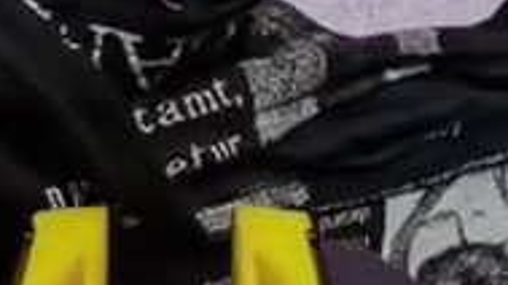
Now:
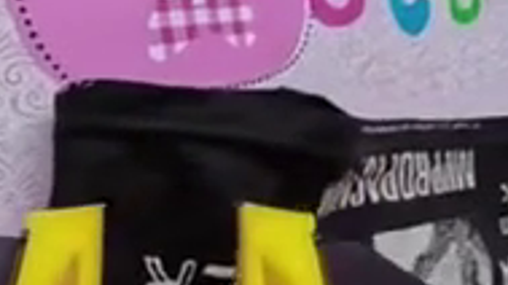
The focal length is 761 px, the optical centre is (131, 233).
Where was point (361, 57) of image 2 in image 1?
out of view
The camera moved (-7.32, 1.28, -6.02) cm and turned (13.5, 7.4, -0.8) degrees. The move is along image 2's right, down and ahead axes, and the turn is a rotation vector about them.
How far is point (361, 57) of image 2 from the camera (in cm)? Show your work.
In image 1: out of view, so can't triangulate
Depth by eye: about 34.6 cm
